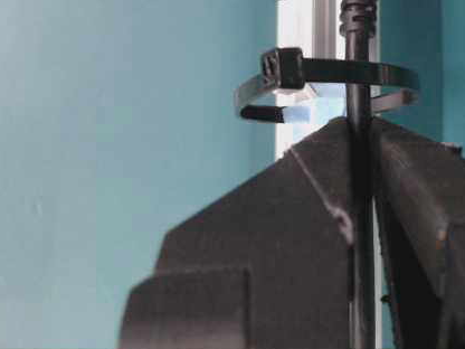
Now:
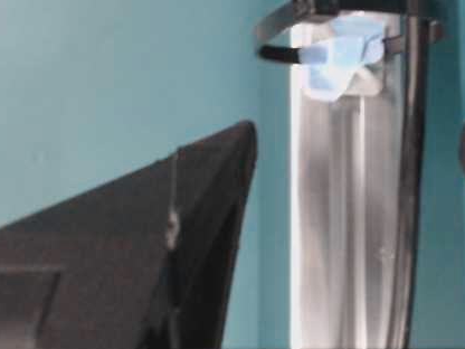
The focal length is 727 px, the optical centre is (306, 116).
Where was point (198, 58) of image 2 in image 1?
[189, 112]
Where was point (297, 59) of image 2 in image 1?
[282, 118]
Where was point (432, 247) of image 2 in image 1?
hidden
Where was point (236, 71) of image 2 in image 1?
[225, 124]
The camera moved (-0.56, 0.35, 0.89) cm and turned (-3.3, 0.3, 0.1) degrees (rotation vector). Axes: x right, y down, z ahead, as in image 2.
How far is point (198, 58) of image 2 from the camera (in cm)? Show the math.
In image 1: (189, 112)
Lens distortion: small
With the camera's turn undone = (189, 112) rotated by (3.3, -0.3, -0.1) degrees = (185, 70)
Shift in x = 185 - 198 = -13 px
Pixels from centre = 185 - 306 = -121 px
Depth = (focal length × move right - pixels from centre × move ahead) / shift = (727 × (-0.56) - (-121) × 0.89) / (-13) = (-407.12 - (-107.69)) / (-13) = -299.43 / (-13) = 23.0 cm
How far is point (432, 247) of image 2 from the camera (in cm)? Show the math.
In image 1: hidden, so can't triangulate
Estimated depth ≈ 21.6 cm
